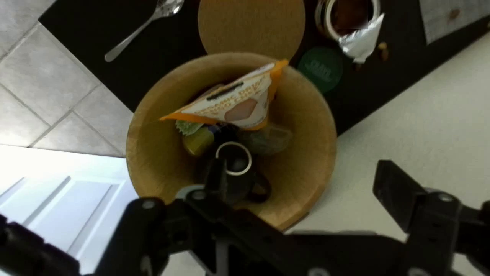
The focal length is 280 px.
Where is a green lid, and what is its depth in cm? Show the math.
Location: (320, 66)
Endpoints: (307, 51), (338, 82)
Size in pixels = √((338 - 307)² + (82 - 51)²) = 44 px
Actual size ≈ 8.6 cm
Distance from the camera = focal length · actual size / size in pixels = 280 · 8.6 / 44 = 54.7 cm
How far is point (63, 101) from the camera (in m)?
1.284
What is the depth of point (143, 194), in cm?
42.1
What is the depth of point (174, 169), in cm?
48.5
